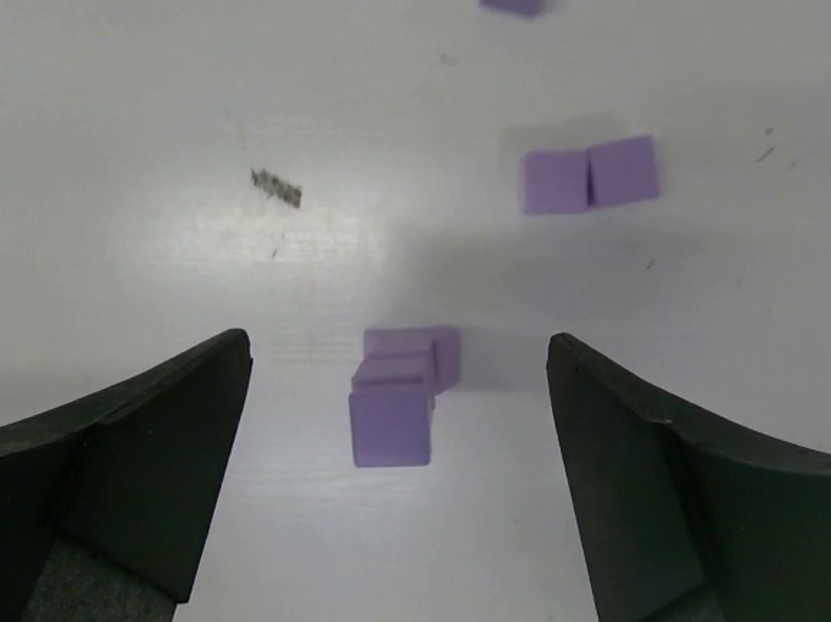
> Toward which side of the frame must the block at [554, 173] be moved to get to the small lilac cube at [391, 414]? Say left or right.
Left.
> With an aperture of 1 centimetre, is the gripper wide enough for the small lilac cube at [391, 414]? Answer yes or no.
No.
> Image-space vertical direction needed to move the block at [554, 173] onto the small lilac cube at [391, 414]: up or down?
Down.
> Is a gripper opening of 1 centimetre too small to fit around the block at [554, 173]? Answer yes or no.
Yes.
